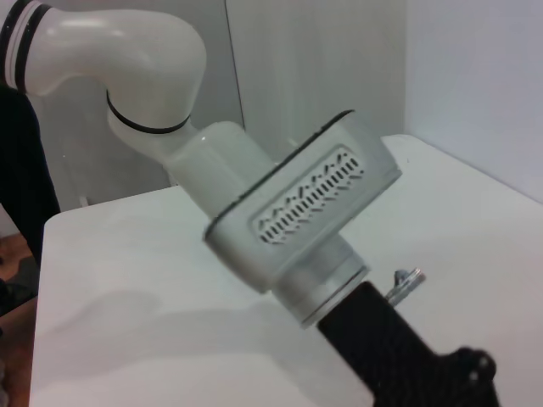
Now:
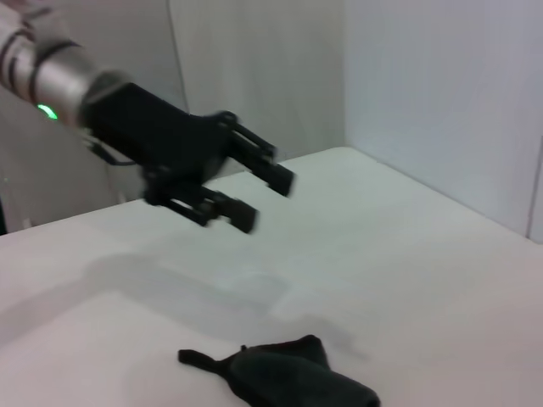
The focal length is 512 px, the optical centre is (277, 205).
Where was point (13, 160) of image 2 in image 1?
[73, 139]
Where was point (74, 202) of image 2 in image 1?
[129, 182]
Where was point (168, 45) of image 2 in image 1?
[225, 29]
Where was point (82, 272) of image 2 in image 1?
[145, 250]
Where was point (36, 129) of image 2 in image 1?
[96, 110]
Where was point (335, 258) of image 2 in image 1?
[395, 249]
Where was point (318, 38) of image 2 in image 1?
[381, 23]
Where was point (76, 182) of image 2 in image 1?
[132, 163]
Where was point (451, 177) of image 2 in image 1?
[521, 170]
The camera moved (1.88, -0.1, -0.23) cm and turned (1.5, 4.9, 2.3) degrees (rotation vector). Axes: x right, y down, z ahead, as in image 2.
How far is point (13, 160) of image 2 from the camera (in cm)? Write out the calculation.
Same point in image 1: (73, 139)
Lens distortion: small
Without the rotation = (73, 139) rotated by (-1.5, -4.9, -2.3) degrees = (19, 160)
Shift in x = 19 - 13 = 6 px, too small to triangulate
Estimated depth ≈ 188.7 cm
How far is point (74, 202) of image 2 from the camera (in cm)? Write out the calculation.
Same point in image 1: (129, 182)
Lens distortion: small
Without the rotation = (129, 182) rotated by (-1.5, -4.9, -2.3) degrees = (80, 202)
Shift in x = 80 - 74 = 6 px, too small to triangulate
Estimated depth ≈ 206.6 cm
